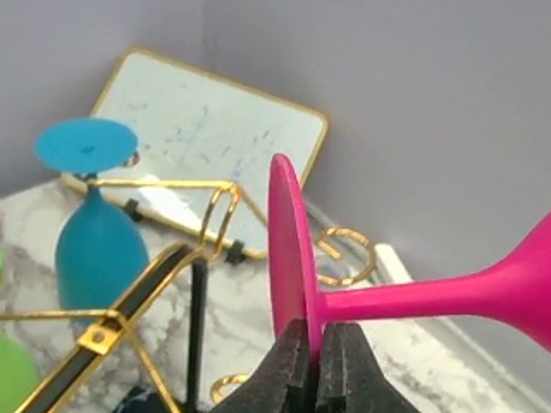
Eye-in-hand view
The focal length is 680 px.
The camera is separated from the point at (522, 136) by 0.676 meters.
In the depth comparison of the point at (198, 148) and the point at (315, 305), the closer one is the point at (315, 305).
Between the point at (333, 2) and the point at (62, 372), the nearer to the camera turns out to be the point at (62, 372).
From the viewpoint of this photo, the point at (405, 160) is 0.815 meters away.
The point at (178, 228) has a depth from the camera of 0.878 meters.
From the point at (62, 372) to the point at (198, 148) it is 0.535 meters.
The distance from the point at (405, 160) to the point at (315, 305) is 0.696 meters.
